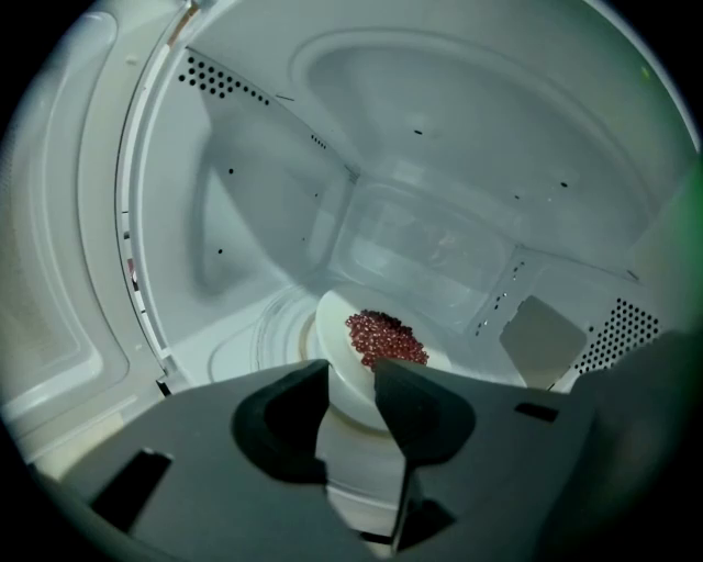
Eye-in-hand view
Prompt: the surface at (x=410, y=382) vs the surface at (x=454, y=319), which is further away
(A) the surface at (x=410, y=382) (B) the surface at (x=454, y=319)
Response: (B)

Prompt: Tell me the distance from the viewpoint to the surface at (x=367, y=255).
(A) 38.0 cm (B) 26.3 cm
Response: (B)

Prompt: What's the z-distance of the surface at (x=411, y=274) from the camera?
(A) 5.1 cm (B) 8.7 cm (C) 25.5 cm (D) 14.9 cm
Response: (C)

